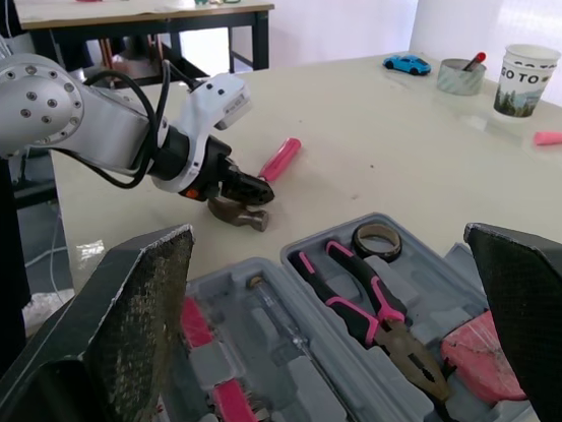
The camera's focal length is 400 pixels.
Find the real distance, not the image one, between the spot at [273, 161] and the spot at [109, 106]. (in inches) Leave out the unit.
8.3
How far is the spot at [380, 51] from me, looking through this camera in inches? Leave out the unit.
38.0
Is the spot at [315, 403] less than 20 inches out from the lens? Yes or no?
Yes.
